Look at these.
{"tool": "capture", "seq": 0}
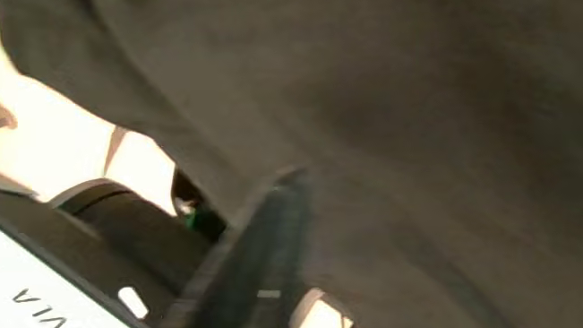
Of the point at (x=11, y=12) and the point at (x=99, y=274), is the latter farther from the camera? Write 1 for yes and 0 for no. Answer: 1
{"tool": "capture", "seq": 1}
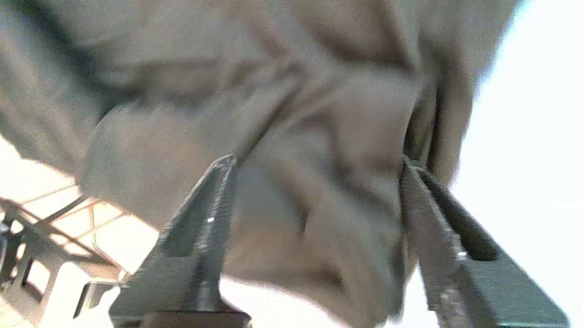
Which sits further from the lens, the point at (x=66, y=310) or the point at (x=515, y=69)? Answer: The point at (x=66, y=310) sits farther back.
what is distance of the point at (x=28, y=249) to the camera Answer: Somewhere near 480 millimeters.
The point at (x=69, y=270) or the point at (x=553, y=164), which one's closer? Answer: The point at (x=553, y=164) is nearer the lens.
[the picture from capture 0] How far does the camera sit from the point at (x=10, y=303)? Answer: Estimated at 314 millimeters.
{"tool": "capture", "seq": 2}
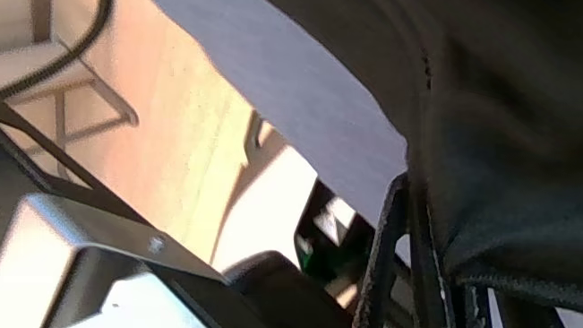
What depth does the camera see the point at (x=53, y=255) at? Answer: About 397 millimeters from the camera.
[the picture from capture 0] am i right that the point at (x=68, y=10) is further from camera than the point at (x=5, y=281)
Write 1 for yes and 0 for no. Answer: 0
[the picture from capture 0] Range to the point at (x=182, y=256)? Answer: Looks like 424 millimeters.
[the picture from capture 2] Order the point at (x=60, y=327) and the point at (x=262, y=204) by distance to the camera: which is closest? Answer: I'd say the point at (x=60, y=327).
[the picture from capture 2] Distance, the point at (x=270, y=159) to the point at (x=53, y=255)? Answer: 393 millimeters or so.
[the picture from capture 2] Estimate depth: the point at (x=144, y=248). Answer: Approximately 402 millimeters.
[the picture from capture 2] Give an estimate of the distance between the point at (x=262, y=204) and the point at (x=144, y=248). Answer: Looks like 393 millimeters.
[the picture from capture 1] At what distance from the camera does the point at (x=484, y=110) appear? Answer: Around 118 millimeters.
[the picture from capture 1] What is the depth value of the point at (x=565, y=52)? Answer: 102 millimeters or so.
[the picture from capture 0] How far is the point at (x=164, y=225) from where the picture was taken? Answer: Around 451 millimeters.
